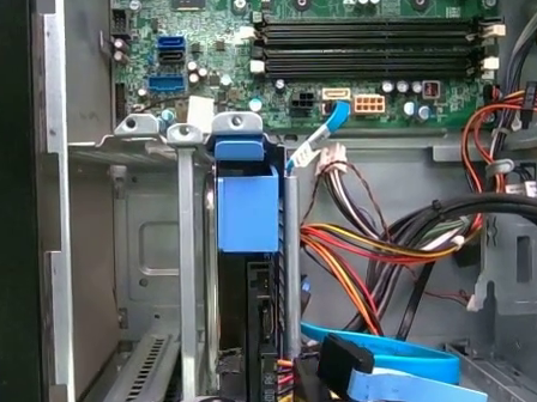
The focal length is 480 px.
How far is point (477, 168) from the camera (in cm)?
30.7
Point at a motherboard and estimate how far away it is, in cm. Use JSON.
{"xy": [275, 13], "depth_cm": 30.4}
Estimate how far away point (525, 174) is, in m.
0.272
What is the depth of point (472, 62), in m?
0.297
